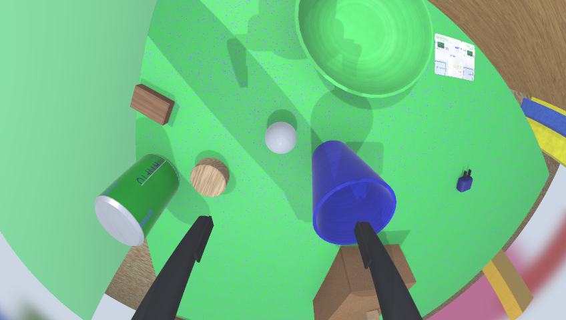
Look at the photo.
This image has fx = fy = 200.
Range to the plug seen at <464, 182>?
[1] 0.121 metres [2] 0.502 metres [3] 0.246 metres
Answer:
3
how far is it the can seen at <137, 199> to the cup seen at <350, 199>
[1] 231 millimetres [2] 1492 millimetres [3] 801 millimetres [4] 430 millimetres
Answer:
1
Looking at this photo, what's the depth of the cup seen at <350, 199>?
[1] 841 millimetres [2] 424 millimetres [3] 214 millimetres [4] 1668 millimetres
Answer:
3
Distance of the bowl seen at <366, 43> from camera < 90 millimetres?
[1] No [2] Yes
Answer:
1
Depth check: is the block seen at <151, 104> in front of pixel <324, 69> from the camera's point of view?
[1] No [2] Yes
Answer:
1
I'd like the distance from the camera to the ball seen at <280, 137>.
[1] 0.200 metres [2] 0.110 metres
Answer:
1
